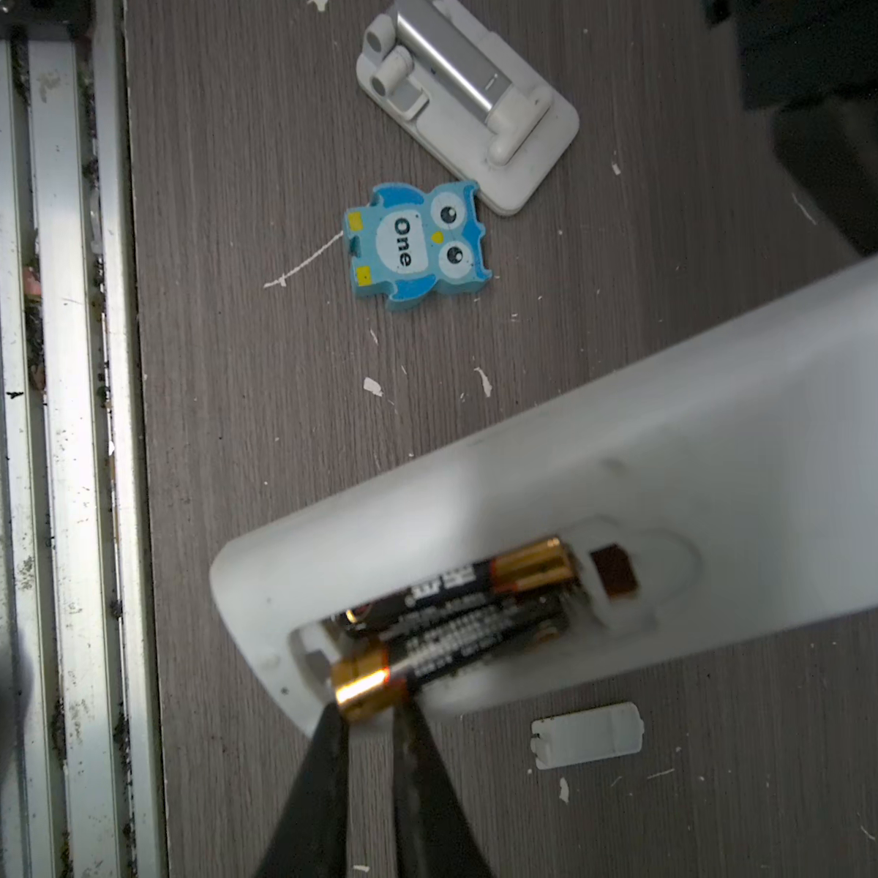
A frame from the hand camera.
If this photo were cropped to just its right half, would most of the small flat white plastic cover @ <587, 734> survive the crop?
1. yes
2. no
Answer: 1
After mirroring the image top-to-bottom, is the small flat white plastic cover @ <587, 734> on the left or right side?
1. left
2. right
Answer: 2
